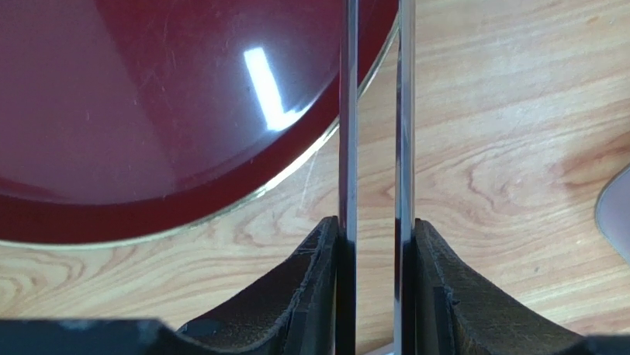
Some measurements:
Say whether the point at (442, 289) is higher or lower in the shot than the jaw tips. In the shot, the point at (442, 289) appears lower than the jaw tips.
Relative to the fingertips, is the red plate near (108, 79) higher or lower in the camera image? In the camera image, the red plate near (108, 79) appears higher than the fingertips.
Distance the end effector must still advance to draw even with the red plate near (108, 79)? 8.5 cm in the pointing direction.
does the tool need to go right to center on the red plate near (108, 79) nope
